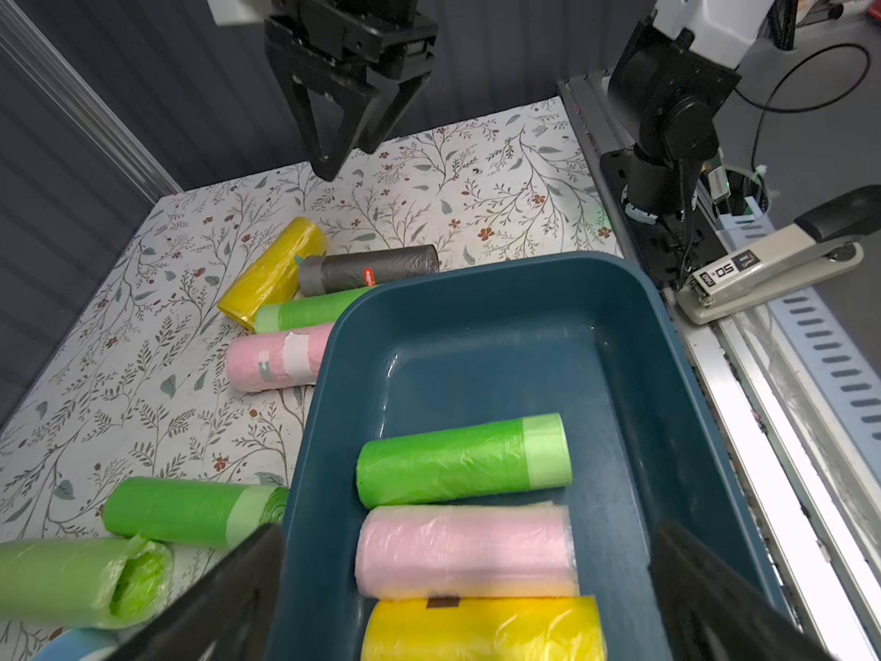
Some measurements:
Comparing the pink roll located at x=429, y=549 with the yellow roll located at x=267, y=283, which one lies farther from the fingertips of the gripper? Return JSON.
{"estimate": "yellow roll"}

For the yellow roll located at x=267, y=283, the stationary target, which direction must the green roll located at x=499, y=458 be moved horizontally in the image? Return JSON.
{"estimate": "left"}

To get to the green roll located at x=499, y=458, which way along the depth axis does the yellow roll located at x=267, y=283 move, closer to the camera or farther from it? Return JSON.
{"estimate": "closer"}

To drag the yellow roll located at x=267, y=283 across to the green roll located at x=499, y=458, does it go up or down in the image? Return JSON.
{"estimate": "down"}

